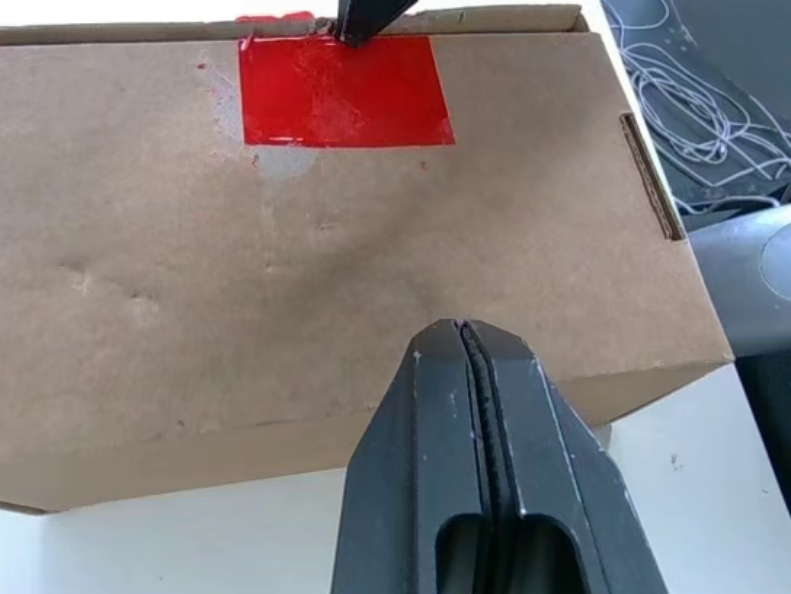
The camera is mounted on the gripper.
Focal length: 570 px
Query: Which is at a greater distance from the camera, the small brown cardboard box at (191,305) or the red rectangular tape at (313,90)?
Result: The red rectangular tape
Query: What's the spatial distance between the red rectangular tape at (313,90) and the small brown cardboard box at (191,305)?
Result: 5.0 centimeters
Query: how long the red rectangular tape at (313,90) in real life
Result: 4.0 centimeters
